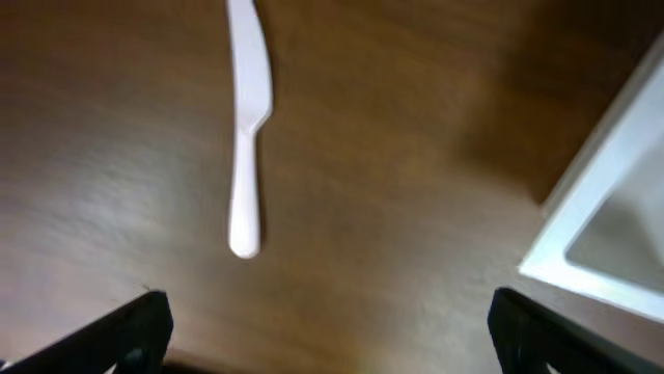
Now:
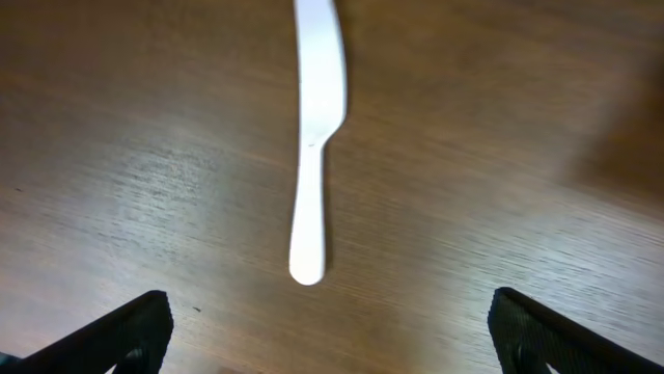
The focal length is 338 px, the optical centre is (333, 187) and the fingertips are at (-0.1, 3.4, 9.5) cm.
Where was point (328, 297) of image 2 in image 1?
[264, 268]
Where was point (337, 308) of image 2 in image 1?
[272, 278]
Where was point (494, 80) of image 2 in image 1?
[387, 81]
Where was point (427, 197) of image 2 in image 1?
[343, 177]
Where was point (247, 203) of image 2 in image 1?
[192, 184]
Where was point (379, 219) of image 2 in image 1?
[305, 198]
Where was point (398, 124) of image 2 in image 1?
[316, 115]
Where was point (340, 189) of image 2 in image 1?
[271, 171]
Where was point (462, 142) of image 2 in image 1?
[367, 130]
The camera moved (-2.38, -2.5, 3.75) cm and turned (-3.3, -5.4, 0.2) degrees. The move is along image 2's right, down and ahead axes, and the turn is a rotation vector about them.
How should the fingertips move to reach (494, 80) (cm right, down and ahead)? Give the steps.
In image 1: (387, 81)
Lens distortion: small
Corrected for the turn = (387, 81) rotated by (3.3, 5.4, -0.2) degrees = (421, 57)
Shift in x = 421 − 494 = -73 px
Pixels from centre = 421 − 333 = 88 px
Depth = (focal length × move right − pixels from centre × move ahead) ÷ shift = (338 × (-2.38) − 88 × 3.75) ÷ (-73) = (-804.44 − 330) ÷ (-73) = -1134.44 ÷ (-73) = 15.5 cm
Right of the camera = (x − centre x) × depth ÷ focal length = (494 − 333) × 15.5 ÷ 338 = 7.4 cm
Down from the camera = (y − centre y) × depth ÷ focal length = (80 − 187) × 15.5 ÷ 338 = -4.9 cm
Offset = (right, down, depth) − fingertips = (7.4, -4.9, 15.5) − (-0.1, 3.4, 9.5) = (7.5, -8.3, 6.0) cm
If I closed now, would that point be between the fingertips? no
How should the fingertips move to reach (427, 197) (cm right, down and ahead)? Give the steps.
In image 1: (343, 177)
Lens distortion: small
Corrected for the turn = (343, 177) rotated by (3.3, 5.4, -0.2) degrees = (375, 157)
Shift in x = 375 − 427 = -52 px
Pixels from centre = 375 − 333 = 42 px
Depth = (focal length × move right − pixels from centre × move ahead) ÷ shift = (338 × (-2.38) − 42 × 3.75) ÷ (-52) = (-804.44 − 157.5) ÷ (-52) = -961.94 ÷ (-52) = 18.5 cm
Right of the camera = (x − centre x) × depth ÷ focal length = (427 − 333) × 18.5 ÷ 338 = 5.1 cm
Down from the camera = (y − centre y) × depth ÷ focal length = (197 − 187) × 18.5 ÷ 338 = 0.5 cm
Offset = (right, down, depth) − fingertips = (5.1, 0.5, 18.5) − (-0.1, 3.4, 9.5) = (5.2, -2.9, 9.0) cm
If I closed now, would that point be between the fingertips? no
